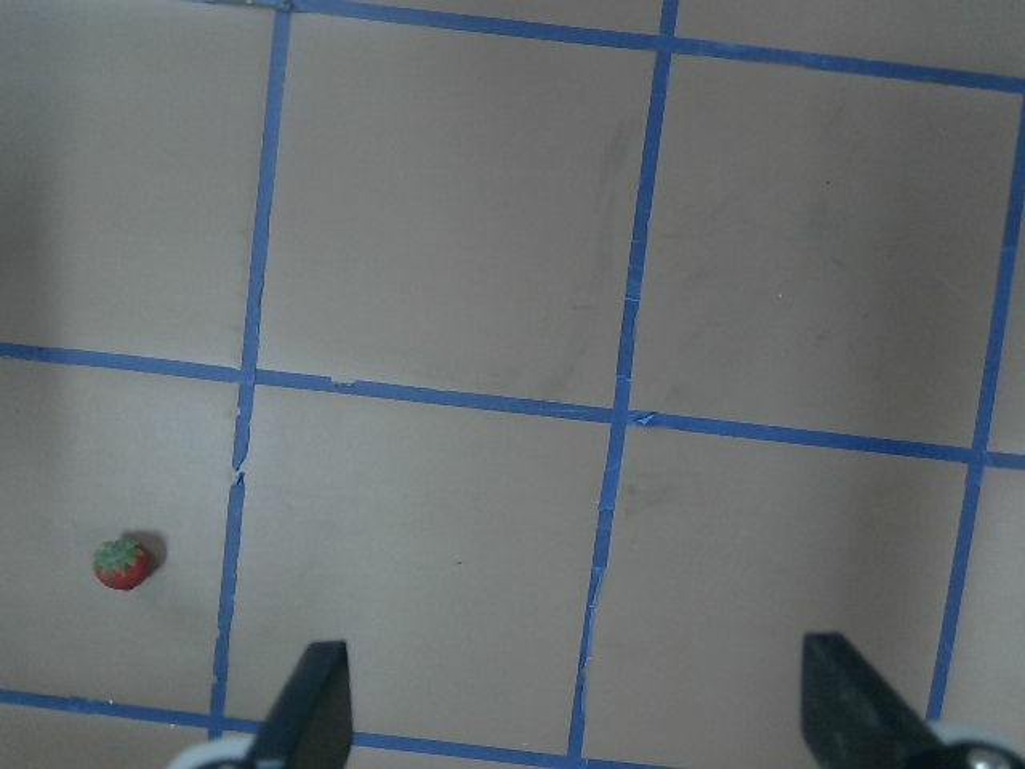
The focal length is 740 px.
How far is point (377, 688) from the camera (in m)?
0.500
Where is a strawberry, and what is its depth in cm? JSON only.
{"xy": [122, 561], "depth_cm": 46.8}
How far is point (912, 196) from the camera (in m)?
0.472
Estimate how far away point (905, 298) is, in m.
0.477
